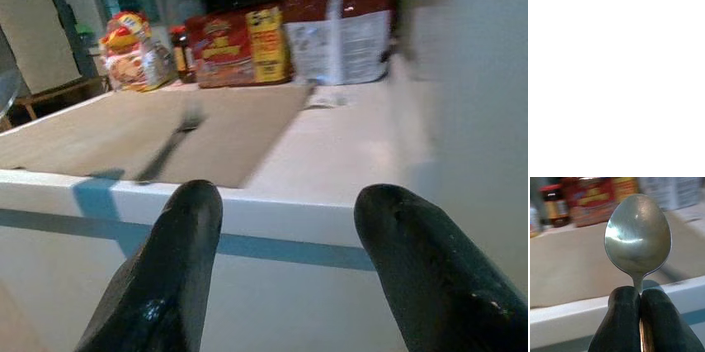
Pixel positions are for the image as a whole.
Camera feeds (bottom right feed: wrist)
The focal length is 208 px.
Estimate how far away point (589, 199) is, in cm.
50.4
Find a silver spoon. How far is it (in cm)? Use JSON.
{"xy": [637, 233], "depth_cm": 13.2}
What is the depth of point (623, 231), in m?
0.133
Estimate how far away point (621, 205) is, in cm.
13.6
